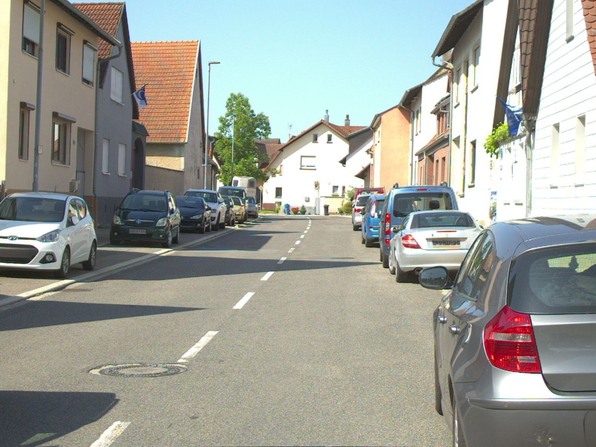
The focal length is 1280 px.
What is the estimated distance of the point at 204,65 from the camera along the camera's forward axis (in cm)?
7902

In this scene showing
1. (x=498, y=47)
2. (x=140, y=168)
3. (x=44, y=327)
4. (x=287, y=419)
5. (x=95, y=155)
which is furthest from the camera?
(x=140, y=168)

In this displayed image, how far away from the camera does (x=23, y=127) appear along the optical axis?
34.2 m

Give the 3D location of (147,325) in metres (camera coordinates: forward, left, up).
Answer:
(15.36, 1.81, -1.22)

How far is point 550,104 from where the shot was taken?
2604cm

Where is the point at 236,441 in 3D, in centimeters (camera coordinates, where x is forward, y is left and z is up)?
(828, 40, -140)

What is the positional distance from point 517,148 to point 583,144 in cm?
973

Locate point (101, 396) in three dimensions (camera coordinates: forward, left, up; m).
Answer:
(9.93, 1.53, -1.34)

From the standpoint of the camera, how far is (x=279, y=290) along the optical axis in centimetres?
2107

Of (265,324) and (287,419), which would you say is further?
(265,324)

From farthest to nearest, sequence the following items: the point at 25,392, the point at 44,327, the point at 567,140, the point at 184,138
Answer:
the point at 184,138, the point at 567,140, the point at 44,327, the point at 25,392

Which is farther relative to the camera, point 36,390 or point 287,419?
point 36,390

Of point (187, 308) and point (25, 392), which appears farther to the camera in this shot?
point (187, 308)

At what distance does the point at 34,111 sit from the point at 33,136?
0.69m

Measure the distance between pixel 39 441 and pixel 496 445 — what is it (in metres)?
3.47

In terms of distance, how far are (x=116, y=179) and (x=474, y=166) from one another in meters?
14.1

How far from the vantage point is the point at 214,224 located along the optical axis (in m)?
48.3

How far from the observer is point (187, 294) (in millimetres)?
20271

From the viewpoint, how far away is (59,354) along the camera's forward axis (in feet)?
40.8

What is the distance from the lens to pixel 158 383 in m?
10.5

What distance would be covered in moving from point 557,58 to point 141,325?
13.1 meters

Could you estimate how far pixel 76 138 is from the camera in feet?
137

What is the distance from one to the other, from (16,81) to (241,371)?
24087mm
